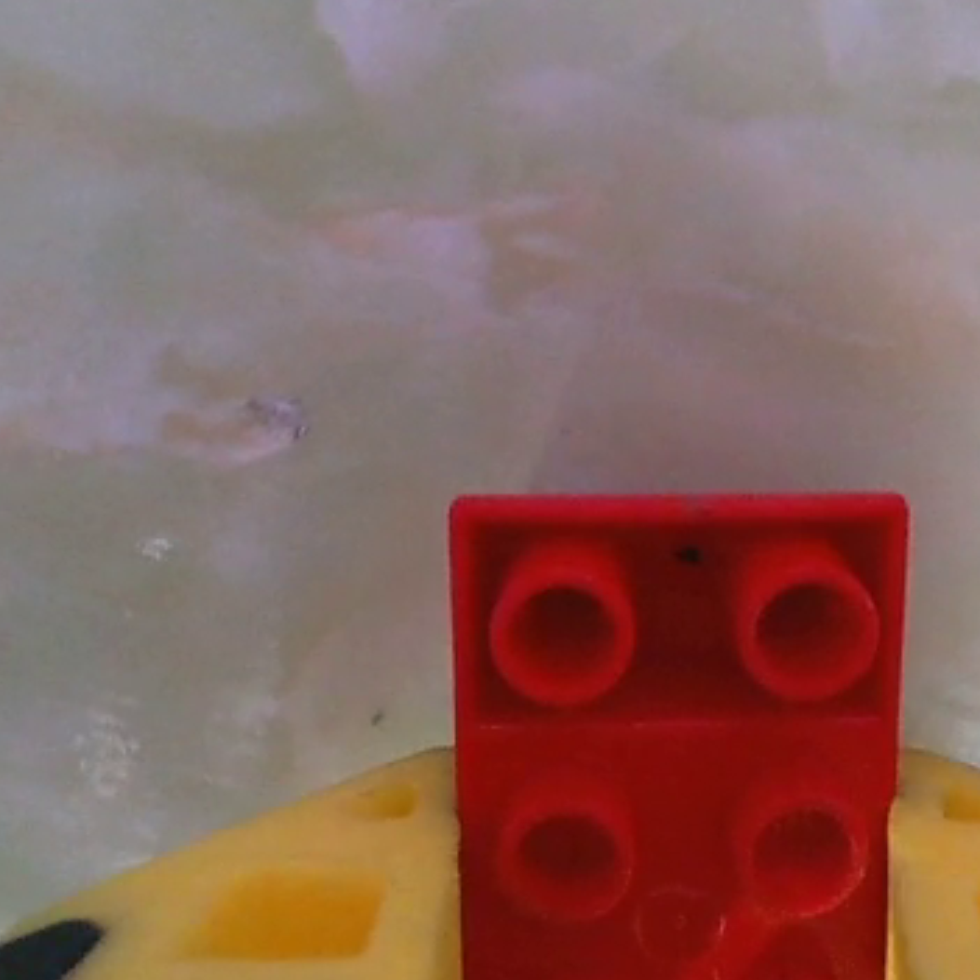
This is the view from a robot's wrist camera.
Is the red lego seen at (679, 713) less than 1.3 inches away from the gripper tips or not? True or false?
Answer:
true
